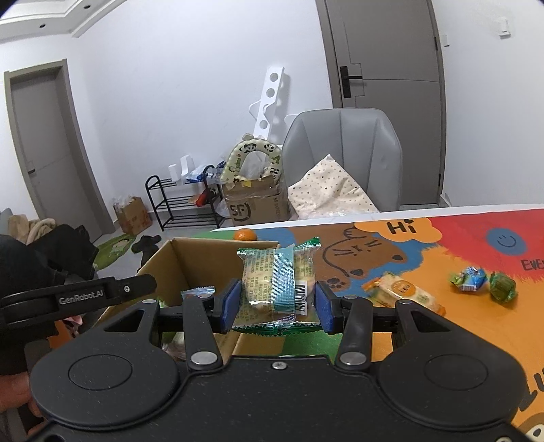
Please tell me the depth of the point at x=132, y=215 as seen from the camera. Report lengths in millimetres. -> 2173 millimetres
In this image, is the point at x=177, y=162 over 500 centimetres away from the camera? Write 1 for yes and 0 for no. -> 0
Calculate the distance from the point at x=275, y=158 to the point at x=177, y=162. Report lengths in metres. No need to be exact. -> 0.96 metres
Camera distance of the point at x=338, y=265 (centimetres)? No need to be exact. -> 38 centimetres
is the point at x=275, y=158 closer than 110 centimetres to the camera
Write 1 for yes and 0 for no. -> 0
